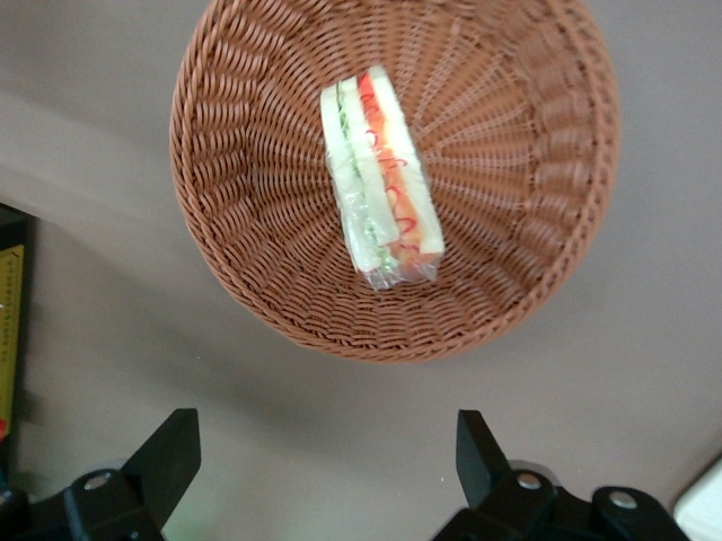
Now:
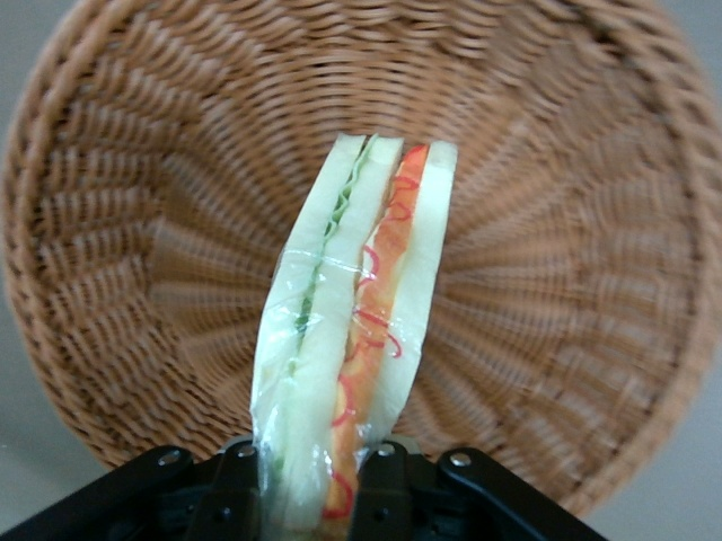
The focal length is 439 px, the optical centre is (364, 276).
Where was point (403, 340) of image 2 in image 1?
[405, 159]
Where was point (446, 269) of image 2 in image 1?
[438, 138]
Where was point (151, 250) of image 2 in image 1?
[254, 189]
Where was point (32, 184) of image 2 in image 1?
[188, 157]
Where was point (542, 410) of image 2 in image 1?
[533, 215]
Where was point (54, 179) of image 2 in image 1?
[197, 152]
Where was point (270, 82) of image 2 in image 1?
[295, 57]
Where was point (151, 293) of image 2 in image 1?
[262, 216]
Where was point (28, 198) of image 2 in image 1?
[188, 166]
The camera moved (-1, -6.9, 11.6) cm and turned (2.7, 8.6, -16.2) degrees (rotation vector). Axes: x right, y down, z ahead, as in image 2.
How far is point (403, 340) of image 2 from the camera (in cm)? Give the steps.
Match in image 1: (405, 159)
Lens distortion: small
Without the rotation = (405, 159) rotated by (-2.7, -8.6, 16.2) degrees = (367, 188)
Shift in y = 188 - 340 = -152 px
Pixels from centre = 188 - 276 = -88 px
Depth = (focal length × move down - pixels from centre × move ahead) / shift = (439 × (-6.9) - (-88) × 11.6) / (-152) = (-3029.1 - (-1020.8)) / (-152) = -2008.3 / (-152) = 13.2 cm
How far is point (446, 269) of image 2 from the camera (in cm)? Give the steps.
Match in image 1: (438, 138)
Lens distortion: small
Without the rotation = (438, 138) rotated by (-2.7, -8.6, 16.2) degrees = (403, 179)
Shift in y = 179 - 269 = -90 px
Pixels from centre = 179 - 276 = -97 px
Depth = (focal length × move down - pixels from centre × move ahead) / shift = (439 × (-6.9) - (-97) × 11.6) / (-90) = (-3029.1 - (-1125.2)) / (-90) = -1903.9 / (-90) = 21.2 cm
